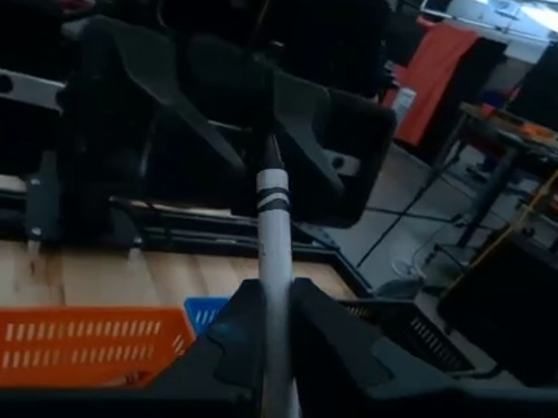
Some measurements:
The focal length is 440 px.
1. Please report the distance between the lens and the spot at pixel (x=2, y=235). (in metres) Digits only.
0.42
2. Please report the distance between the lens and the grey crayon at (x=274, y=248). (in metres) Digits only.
0.11
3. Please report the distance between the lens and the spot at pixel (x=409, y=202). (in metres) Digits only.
3.93
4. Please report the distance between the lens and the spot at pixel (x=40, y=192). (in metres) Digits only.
0.47
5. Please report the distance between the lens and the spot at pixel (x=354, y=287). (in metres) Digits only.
0.62
